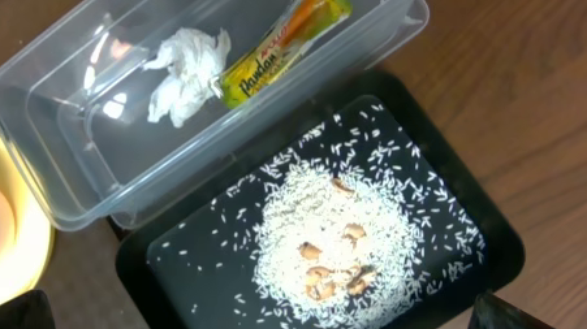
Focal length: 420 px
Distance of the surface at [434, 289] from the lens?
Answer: 34.8 cm
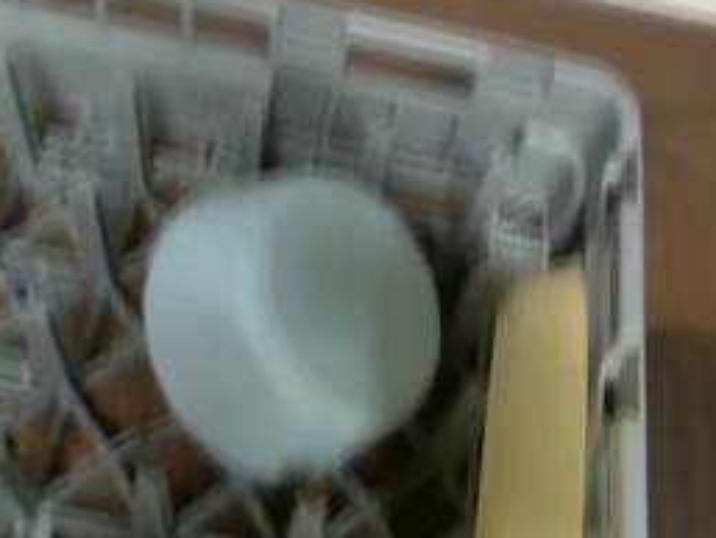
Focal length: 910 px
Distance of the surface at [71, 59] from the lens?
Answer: 43.2 cm
